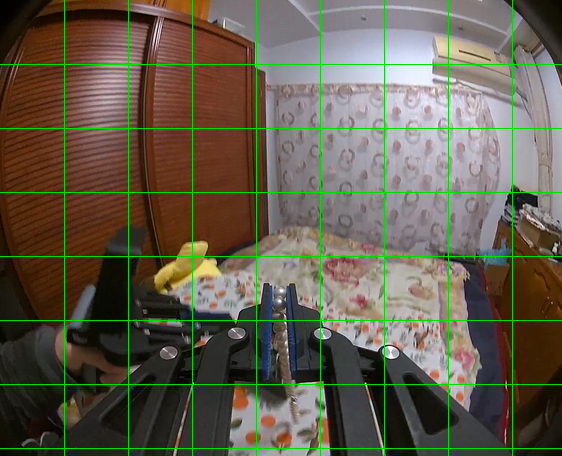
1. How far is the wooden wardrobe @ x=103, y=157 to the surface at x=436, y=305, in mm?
1564 mm.
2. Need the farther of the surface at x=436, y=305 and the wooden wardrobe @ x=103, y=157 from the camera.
The surface at x=436, y=305.
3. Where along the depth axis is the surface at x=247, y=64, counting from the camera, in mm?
1136 mm.
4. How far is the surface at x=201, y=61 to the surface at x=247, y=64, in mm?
396 mm.
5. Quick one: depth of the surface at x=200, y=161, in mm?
1036 mm.
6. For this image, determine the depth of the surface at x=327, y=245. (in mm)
1422 mm.
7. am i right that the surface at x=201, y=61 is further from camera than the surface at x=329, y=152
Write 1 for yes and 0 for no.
0
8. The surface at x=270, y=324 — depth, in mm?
87 mm.
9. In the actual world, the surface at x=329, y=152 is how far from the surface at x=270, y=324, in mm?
2162 mm.
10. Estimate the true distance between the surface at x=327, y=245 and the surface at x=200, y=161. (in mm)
935 mm.
